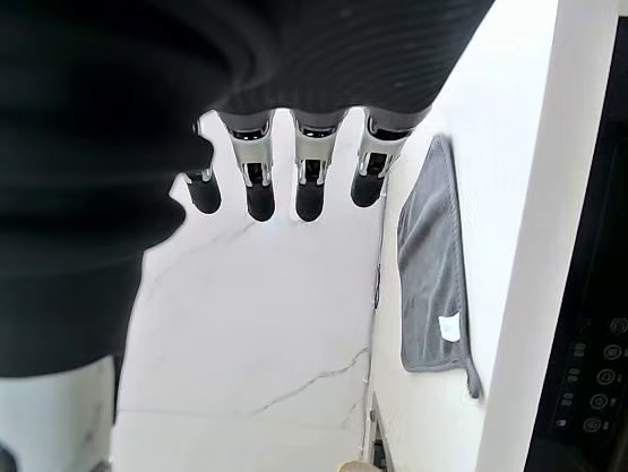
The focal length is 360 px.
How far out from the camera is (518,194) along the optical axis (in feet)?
0.884

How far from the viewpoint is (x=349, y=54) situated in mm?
71

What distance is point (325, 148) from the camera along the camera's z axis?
14.3 centimetres

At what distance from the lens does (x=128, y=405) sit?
0.898 m

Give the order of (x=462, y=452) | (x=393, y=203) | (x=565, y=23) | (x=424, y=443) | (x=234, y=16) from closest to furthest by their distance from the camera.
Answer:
(x=234, y=16) < (x=565, y=23) < (x=462, y=452) < (x=424, y=443) < (x=393, y=203)

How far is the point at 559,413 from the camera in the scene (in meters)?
0.321

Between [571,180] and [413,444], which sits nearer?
[571,180]

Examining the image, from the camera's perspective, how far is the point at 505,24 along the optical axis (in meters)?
0.316

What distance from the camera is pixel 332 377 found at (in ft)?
2.867

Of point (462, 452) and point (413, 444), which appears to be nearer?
point (462, 452)

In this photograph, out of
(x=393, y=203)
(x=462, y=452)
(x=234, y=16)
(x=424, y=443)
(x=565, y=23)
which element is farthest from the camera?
(x=393, y=203)

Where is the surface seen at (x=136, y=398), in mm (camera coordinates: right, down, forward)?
(-479, 439, 895)

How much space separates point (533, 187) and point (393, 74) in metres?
0.222

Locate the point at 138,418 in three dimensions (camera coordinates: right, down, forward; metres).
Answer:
(-0.480, 0.498, 0.905)

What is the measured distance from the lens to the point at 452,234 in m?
0.384

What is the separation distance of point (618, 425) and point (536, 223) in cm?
21.4

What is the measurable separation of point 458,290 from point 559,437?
15.2cm

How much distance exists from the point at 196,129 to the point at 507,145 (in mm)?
291

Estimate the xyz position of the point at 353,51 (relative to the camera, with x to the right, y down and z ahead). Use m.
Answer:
(0.007, -0.034, 0.071)

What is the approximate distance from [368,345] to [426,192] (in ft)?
1.596

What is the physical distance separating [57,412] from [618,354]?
39.7cm

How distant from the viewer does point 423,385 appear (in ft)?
1.468
